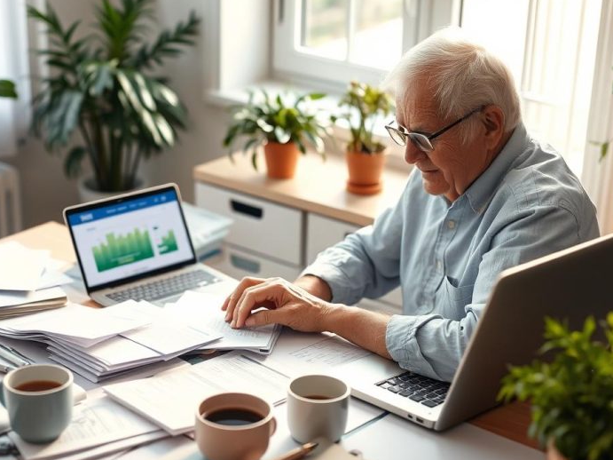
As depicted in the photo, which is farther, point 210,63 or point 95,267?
point 210,63

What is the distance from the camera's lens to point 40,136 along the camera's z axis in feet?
11.5

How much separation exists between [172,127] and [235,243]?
630mm

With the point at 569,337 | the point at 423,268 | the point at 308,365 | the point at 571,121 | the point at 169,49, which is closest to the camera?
the point at 569,337

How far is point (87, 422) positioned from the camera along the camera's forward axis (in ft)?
5.01

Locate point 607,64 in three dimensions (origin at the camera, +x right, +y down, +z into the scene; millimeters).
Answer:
(741, -408, 2506)

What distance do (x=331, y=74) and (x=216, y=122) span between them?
0.43m

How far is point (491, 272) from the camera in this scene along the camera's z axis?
177 cm

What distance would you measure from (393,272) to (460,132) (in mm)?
423

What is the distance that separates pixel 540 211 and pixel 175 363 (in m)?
0.69

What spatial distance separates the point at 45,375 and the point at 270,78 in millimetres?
2264

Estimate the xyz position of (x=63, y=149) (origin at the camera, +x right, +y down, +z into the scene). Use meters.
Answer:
(-0.89, -0.30, 3.71)

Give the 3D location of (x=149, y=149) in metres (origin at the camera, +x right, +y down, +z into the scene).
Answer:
(-0.52, -0.27, 3.35)

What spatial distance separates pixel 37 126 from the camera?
342 centimetres

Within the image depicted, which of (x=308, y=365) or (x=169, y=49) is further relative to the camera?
(x=169, y=49)

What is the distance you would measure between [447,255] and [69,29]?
1.78 metres

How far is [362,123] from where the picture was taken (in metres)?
2.87

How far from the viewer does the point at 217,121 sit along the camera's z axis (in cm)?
351

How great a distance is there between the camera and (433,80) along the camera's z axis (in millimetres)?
1861

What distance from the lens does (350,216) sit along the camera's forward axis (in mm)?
2746

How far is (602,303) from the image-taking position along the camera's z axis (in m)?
1.62

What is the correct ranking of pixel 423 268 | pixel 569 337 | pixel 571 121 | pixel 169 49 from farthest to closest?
pixel 169 49 → pixel 571 121 → pixel 423 268 → pixel 569 337

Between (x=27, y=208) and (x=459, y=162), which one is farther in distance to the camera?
(x=27, y=208)
